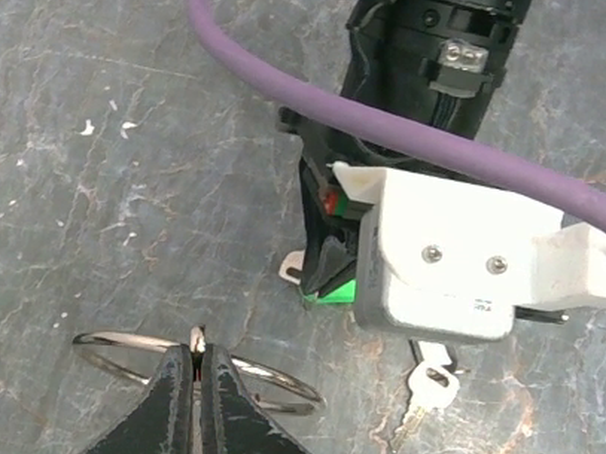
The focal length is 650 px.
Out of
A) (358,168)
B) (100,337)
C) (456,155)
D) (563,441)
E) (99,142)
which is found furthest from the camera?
(99,142)

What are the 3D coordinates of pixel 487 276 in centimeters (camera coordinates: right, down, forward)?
(5.1, 1.4, 19.0)

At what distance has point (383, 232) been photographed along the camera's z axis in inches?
7.47

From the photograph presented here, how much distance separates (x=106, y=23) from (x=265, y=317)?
22.1cm

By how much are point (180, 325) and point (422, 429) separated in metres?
0.14

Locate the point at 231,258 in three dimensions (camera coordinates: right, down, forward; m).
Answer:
(-0.042, 0.018, 0.372)

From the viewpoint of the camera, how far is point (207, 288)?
1.193 ft

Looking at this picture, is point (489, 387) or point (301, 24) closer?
point (489, 387)

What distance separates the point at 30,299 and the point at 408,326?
243mm

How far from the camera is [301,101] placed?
0.19m

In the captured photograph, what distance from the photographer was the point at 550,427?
365 mm

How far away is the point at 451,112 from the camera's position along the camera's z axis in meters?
0.25

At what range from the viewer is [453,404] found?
0.36 m

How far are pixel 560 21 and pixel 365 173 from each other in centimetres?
30.4

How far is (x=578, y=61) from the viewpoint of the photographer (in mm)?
456

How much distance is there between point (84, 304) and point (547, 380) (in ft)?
0.86

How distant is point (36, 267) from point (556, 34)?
365mm

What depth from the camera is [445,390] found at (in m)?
0.36

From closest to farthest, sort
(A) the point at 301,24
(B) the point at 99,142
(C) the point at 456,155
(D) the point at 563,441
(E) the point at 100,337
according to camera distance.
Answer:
(C) the point at 456,155, (E) the point at 100,337, (D) the point at 563,441, (B) the point at 99,142, (A) the point at 301,24

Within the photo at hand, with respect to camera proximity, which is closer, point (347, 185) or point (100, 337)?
point (347, 185)

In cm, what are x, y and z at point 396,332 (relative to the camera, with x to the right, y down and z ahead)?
(2.7, 3.2, 19.7)

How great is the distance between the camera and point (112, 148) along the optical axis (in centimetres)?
38.6

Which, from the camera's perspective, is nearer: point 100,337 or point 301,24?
point 100,337
